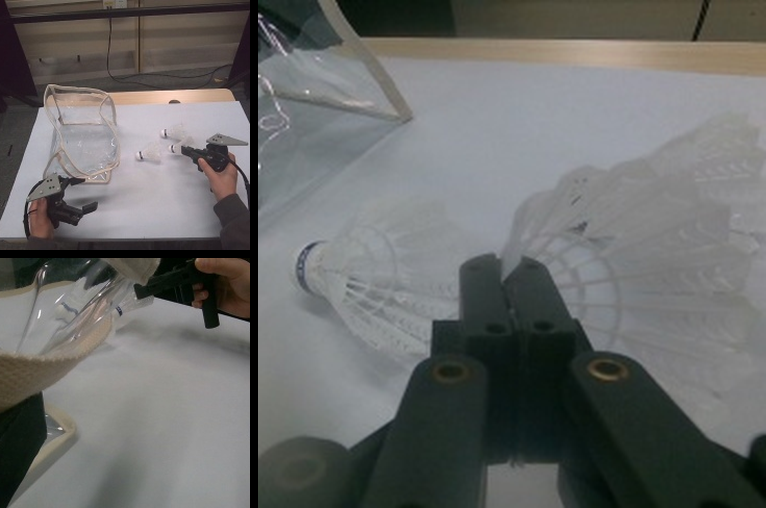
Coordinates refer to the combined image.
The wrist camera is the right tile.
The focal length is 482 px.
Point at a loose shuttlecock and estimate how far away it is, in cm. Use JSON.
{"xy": [373, 274], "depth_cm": 20.2}
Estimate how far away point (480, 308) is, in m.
0.089
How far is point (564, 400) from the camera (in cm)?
7.2
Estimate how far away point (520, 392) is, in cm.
8.0
